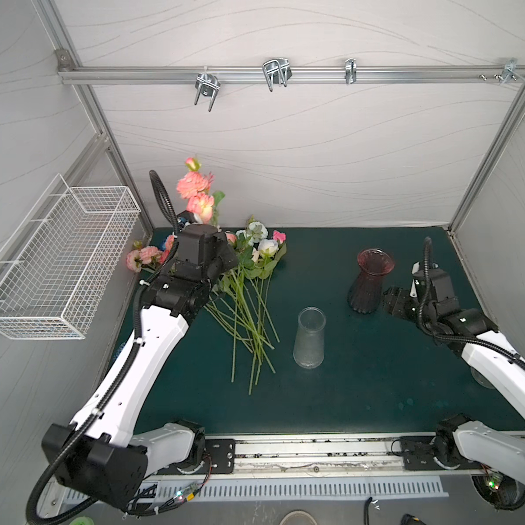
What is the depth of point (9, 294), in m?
0.606
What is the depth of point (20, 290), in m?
0.634
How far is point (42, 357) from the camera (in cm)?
72.2
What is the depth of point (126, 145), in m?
1.004
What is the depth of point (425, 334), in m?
0.595
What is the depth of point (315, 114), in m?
0.922
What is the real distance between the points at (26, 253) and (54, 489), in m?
0.526
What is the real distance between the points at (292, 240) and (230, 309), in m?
0.357
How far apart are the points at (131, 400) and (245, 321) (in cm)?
54.9
